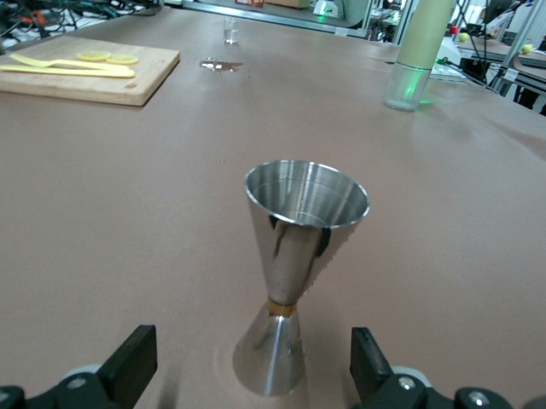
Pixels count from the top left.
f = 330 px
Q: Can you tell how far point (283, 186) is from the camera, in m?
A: 0.139 m
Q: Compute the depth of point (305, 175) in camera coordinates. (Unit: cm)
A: 13.9 cm
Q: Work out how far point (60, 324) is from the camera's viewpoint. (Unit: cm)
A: 18.5 cm
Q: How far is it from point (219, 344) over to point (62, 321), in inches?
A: 3.5 in
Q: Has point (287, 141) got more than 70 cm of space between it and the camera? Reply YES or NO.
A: NO
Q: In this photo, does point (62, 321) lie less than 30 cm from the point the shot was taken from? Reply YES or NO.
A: YES
